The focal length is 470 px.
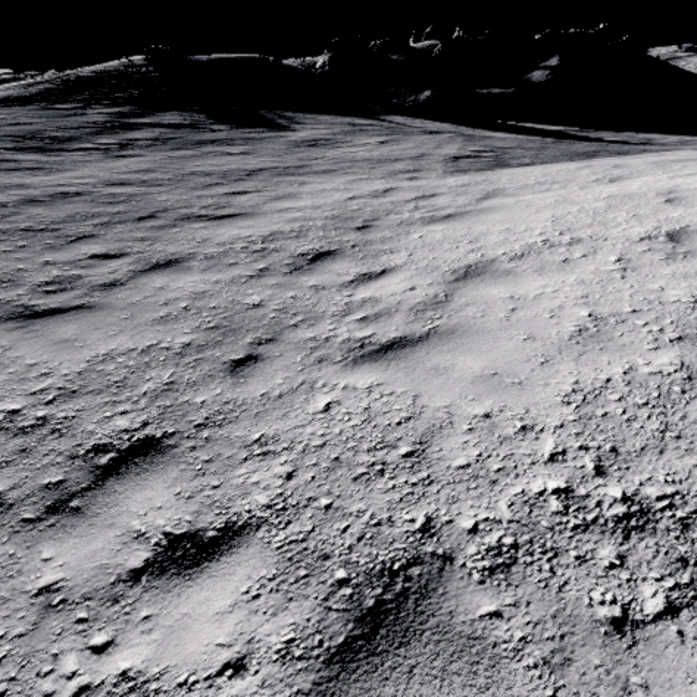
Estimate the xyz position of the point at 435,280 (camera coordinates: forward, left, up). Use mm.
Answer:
(5443, -985, 752)

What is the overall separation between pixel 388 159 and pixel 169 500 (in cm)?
1214

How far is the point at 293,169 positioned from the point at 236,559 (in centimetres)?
1180

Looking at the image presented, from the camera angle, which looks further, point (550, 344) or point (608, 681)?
point (550, 344)

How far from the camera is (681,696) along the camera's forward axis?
1.67 meters

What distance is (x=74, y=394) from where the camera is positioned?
156 inches

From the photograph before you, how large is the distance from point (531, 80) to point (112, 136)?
227 feet

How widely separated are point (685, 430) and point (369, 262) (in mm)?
4256

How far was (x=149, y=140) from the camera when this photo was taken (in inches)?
623

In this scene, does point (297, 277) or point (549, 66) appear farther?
point (549, 66)

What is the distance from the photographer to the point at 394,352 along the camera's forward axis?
4163mm

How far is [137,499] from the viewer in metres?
2.92

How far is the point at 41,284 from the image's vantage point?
243 inches

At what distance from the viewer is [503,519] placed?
2468 millimetres

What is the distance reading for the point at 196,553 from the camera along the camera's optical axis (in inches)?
100

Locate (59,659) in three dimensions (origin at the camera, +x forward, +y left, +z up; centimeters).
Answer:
(208, 137, -147)

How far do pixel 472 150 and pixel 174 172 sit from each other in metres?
8.14

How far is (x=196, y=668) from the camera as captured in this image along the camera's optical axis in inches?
78.0

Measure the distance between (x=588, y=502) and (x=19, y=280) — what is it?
702cm

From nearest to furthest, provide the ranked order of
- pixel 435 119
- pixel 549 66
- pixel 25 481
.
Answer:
pixel 25 481 < pixel 435 119 < pixel 549 66

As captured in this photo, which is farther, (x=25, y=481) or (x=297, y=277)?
(x=297, y=277)

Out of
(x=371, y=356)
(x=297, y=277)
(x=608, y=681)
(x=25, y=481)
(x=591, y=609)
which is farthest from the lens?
(x=297, y=277)

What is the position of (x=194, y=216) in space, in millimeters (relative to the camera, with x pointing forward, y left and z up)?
(8884, 2853, 2397)
